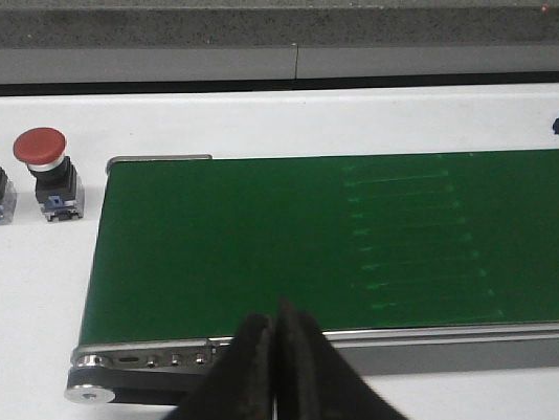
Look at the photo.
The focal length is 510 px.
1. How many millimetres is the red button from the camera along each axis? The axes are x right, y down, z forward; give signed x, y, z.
(-177, -62, 392)
